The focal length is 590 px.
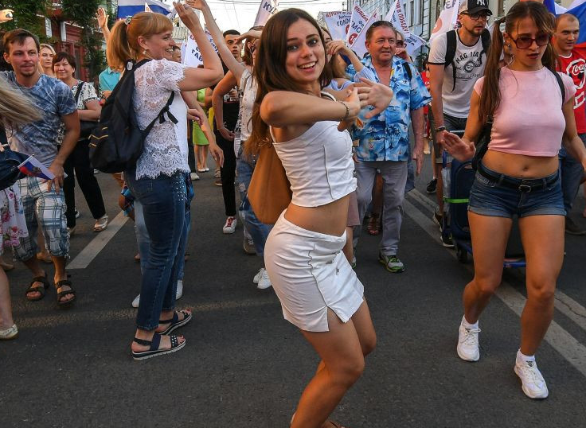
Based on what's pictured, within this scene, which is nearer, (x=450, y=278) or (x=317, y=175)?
(x=317, y=175)

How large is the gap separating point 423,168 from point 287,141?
365 inches

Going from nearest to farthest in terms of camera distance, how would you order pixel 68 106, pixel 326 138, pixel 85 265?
pixel 326 138 < pixel 68 106 < pixel 85 265

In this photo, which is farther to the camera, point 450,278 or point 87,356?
point 450,278

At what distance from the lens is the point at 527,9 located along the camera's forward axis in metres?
3.00

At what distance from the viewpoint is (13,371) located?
11.1 feet

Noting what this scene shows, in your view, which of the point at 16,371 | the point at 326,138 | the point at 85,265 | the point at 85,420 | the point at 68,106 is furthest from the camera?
the point at 85,265

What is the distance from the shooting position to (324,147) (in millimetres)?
2171

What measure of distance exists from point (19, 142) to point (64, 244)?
84 centimetres

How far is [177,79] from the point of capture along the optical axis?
3.24m

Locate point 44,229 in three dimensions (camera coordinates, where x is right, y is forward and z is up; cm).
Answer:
(-185, 440, -12)

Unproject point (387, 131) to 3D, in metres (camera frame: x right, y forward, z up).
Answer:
(0.79, 4.98, 0.69)

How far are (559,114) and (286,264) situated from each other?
1.84m

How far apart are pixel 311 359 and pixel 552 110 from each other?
1901mm

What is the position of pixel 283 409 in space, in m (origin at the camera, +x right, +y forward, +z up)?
(-0.05, 2.93, -0.97)

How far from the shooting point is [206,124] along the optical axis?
461 centimetres

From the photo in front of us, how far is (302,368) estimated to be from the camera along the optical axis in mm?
3341

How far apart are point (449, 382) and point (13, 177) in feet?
9.29

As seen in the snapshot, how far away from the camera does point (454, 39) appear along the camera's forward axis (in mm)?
5533

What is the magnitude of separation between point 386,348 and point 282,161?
5.90 ft

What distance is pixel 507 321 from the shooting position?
13.0 ft

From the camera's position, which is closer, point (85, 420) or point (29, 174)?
point (85, 420)

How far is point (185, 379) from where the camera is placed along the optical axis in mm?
3244
